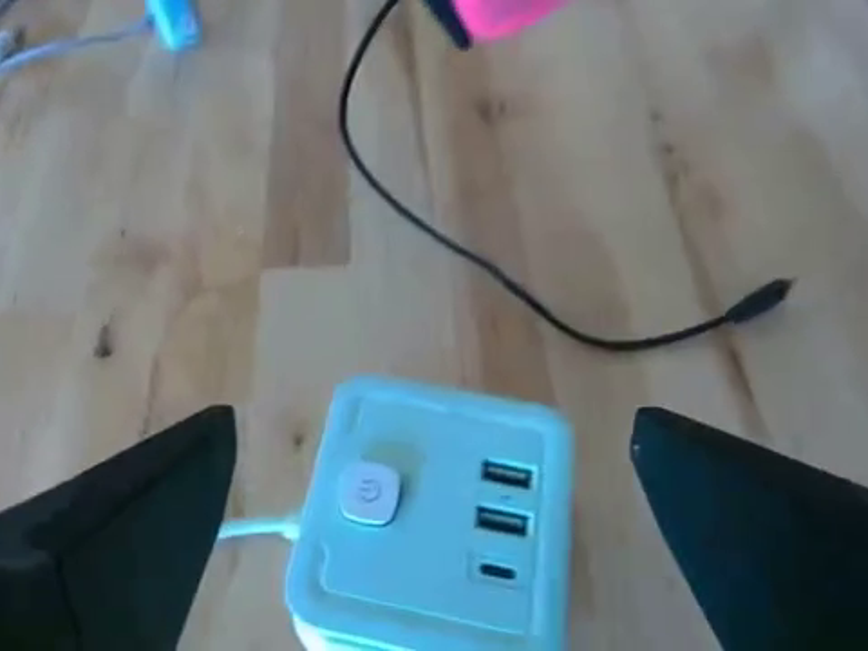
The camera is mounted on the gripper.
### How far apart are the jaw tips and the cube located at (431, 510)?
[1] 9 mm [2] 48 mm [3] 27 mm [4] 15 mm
[2]

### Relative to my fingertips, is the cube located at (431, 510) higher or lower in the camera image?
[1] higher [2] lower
[2]

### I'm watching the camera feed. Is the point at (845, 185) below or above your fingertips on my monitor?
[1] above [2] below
[1]

